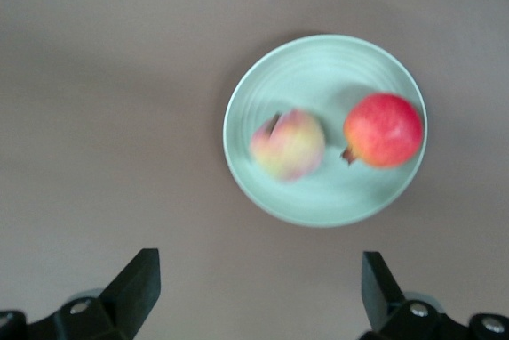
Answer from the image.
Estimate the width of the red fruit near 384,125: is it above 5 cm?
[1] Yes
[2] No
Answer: [1]
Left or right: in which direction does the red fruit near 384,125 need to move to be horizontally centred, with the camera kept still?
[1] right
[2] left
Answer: [2]
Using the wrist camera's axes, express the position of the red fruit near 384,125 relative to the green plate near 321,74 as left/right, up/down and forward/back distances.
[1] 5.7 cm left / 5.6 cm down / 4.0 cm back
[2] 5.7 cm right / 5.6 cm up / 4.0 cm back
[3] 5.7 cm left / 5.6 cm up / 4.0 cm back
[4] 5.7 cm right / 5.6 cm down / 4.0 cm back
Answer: [4]
